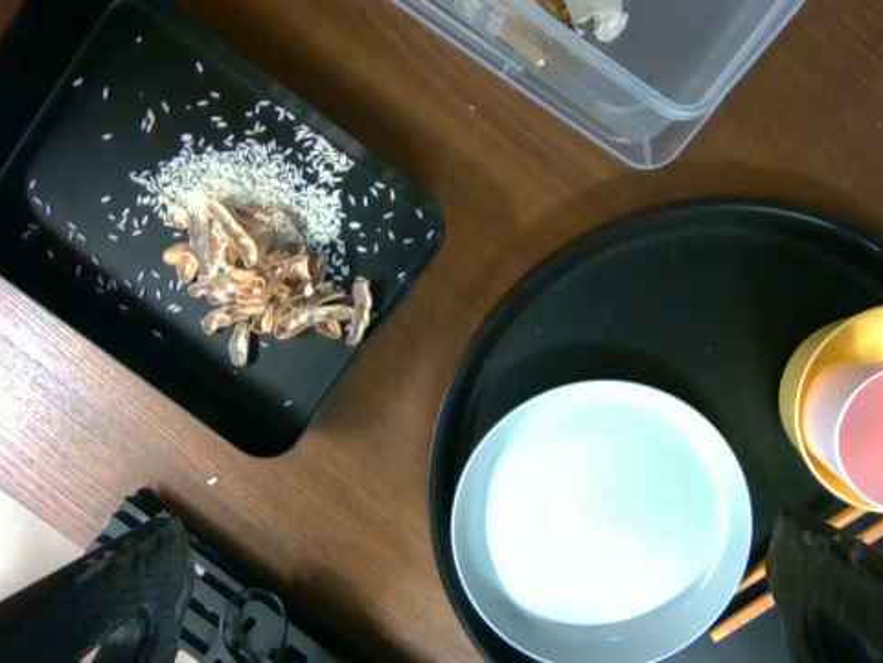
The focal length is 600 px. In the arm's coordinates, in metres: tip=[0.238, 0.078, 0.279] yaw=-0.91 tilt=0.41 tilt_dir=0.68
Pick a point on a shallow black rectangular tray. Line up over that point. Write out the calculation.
Shallow black rectangular tray: at (98, 61)
Going straight down, the gripper lands at: (488, 364)
Error right in the picture ≈ -0.248 m
Error up in the picture ≈ 0.189 m
Picture right, in the arm's axes = (cos(yaw), sin(yaw)) = (cos(-0.91), sin(-0.91)) = (0.614, -0.790)
Picture up, in the arm's axes = (-sin(yaw), cos(yaw)) = (0.790, 0.614)
Move = error right · picture right + error up · picture up = -0.248 · (0.614, -0.790) + 0.189 · (0.790, 0.614) = (-0.003, 0.312) m
Goal = tip + move = (0.238, 0.078) + (-0.003, 0.312) = (0.235, 0.390) m
Distance to move = √((-0.003)² + 0.312²) = 0.312 m
Lined up before moving (within 0.02 m)? 0.312 ≥ 0.02, so no
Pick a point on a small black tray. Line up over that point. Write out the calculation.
Small black tray: at (677, 302)
Going straight down, the gripper lands at: (488, 364)
Error right in the picture ≈ 0.121 m
Error up in the picture ≈ 0.040 m
Picture right, in the arm's axes = (cos(yaw), sin(yaw)) = (cos(-0.91), sin(-0.91)) = (0.614, -0.790)
Picture up, in the arm's axes = (-sin(yaw), cos(yaw)) = (0.790, 0.614)
Move = error right · picture right + error up · picture up = 0.121 · (0.614, -0.790) + 0.040 · (0.790, 0.614) = (0.106, -0.071) m
Goal = tip + move = (0.238, 0.078) + (0.106, -0.071) = (0.344, 0.007) m
Distance to move = √(0.106² + (-0.071)²) = 0.128 m
Lined up before moving (within 0.02 m)? 0.128 ≥ 0.02, so no
